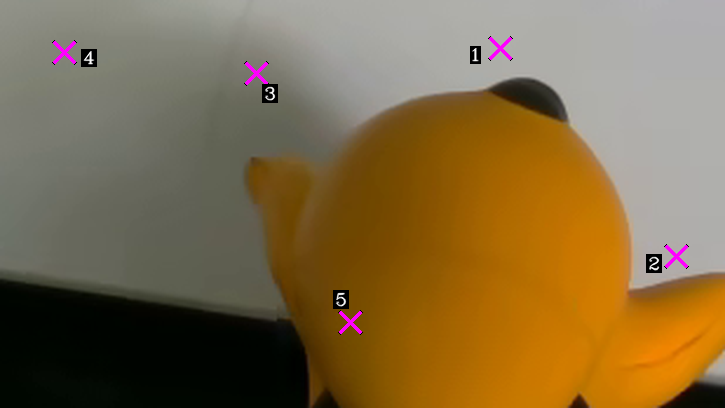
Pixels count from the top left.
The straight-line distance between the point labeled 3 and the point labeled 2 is 146 millimeters.
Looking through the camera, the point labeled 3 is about 254 millimeters away.
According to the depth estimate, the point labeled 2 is 225 millimeters from the camera.
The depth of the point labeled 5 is 77 millimeters.
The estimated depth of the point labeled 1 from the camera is 254 millimeters.
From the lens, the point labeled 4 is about 261 millimeters away.
